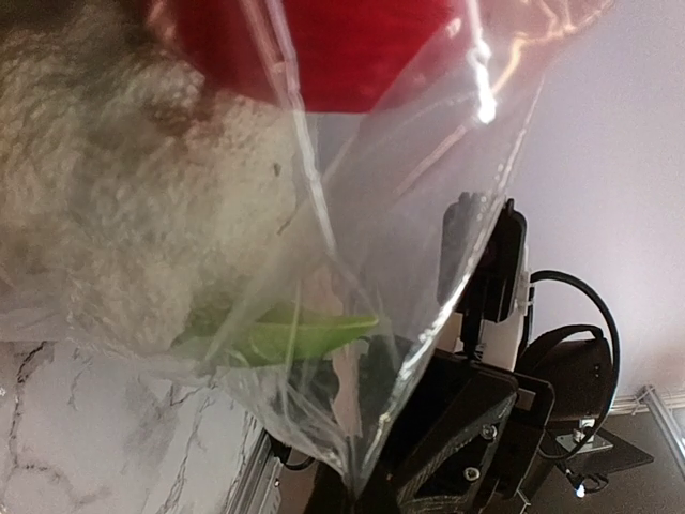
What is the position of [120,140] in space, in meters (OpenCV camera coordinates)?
(-0.073, -0.039, 0.095)

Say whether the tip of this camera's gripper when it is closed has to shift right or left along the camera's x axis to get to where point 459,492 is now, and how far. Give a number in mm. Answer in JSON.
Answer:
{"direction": "right", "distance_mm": 45}

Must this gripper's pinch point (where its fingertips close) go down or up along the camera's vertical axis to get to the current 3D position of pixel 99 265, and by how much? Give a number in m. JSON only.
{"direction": "up", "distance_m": 0.053}

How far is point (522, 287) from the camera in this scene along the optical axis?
0.16 m

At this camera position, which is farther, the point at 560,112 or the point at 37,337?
the point at 560,112

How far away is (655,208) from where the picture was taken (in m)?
0.45

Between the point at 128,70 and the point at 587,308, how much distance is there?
69.4 cm

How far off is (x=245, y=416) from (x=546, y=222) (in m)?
0.49

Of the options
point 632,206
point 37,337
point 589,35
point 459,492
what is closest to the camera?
point 37,337

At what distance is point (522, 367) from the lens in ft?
0.69

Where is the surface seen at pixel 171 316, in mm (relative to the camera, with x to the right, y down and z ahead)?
(-65, 19, 121)

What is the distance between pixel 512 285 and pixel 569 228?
1.497 feet

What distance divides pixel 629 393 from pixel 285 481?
759 mm

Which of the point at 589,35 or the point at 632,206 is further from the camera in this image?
the point at 632,206

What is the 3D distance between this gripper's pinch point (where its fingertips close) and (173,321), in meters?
0.08

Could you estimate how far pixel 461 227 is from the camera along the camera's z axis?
0.15 meters

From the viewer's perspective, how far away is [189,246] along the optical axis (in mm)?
121

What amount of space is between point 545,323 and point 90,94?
2.216 feet

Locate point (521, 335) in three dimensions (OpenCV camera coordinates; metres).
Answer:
(0.087, 0.036, 0.165)

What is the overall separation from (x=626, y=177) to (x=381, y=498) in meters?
0.60

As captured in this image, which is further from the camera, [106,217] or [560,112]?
[560,112]

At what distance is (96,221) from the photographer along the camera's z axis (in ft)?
0.31

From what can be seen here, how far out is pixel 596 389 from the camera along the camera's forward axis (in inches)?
6.96

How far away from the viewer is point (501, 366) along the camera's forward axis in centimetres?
16.0

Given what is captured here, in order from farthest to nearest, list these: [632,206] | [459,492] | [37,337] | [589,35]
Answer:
[632,206] > [589,35] > [459,492] > [37,337]

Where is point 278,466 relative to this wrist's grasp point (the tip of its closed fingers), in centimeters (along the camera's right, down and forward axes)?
(-7.6, 16.3, 24.8)

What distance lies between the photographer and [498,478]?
0.467 ft
